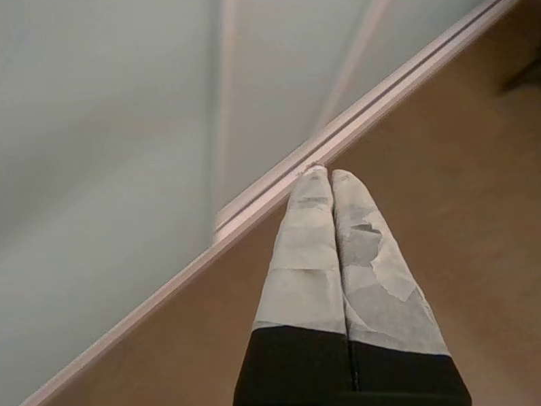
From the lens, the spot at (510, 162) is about 128 centimetres away.
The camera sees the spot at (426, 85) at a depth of 135 centimetres.
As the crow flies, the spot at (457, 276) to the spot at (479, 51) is 84 centimetres.
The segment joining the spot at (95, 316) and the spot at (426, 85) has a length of 115 centimetres.
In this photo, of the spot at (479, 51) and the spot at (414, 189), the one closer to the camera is the spot at (414, 189).
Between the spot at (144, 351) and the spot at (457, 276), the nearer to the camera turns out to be the spot at (144, 351).
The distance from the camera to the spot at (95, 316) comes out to 72 centimetres.
